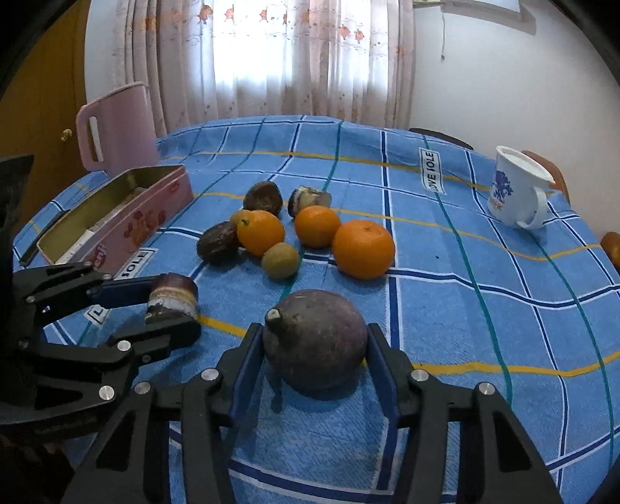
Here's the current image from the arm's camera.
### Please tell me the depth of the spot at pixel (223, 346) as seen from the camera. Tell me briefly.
Somewhere near 13.1 cm.

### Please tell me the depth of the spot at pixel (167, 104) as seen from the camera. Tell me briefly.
Somewhere near 74.3 cm.

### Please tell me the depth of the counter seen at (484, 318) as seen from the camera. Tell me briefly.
Somewhere near 13.9 cm.

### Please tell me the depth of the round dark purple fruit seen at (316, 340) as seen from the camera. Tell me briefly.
Somewhere near 9.1 cm.

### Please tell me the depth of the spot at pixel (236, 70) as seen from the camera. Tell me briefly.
Somewhere near 87.2 cm.

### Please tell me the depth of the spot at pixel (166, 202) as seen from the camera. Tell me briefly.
Somewhere near 22.7 cm.

